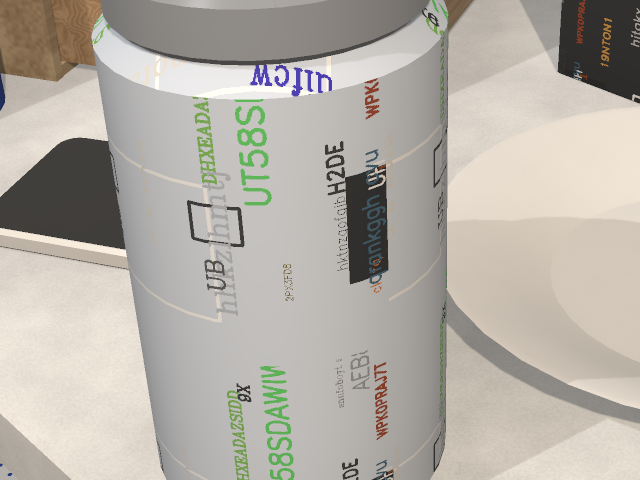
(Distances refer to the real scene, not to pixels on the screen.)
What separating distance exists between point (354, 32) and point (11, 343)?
0.201m

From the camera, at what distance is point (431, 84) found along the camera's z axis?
0.900 ft

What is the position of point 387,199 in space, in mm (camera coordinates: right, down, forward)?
(15, -9, 276)

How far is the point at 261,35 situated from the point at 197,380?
92 mm

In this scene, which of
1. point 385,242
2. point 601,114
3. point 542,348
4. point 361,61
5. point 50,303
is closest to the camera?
point 361,61

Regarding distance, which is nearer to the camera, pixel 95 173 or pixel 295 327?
pixel 295 327

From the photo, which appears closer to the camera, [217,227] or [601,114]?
[217,227]

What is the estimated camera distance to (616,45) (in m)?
0.519

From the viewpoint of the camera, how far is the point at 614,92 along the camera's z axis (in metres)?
0.530

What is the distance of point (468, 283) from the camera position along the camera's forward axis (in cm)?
39.0

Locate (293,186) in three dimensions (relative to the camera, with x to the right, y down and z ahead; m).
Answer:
(-0.006, -0.011, 0.264)

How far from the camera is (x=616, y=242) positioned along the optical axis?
1.413ft

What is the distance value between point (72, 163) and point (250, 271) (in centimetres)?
22.9

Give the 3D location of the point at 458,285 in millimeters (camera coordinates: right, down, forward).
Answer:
(42, 14, 386)

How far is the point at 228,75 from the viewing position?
255 millimetres

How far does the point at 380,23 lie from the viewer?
0.257m

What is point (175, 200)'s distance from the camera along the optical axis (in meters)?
0.273

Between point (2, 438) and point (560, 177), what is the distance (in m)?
0.213

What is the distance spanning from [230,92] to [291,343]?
64 mm

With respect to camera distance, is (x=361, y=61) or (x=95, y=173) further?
(x=95, y=173)

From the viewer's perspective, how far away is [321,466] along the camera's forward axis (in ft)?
1.011

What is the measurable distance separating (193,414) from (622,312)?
15.6 centimetres

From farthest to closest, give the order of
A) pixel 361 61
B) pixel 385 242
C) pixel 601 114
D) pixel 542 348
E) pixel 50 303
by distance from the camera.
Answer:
pixel 601 114
pixel 50 303
pixel 542 348
pixel 385 242
pixel 361 61
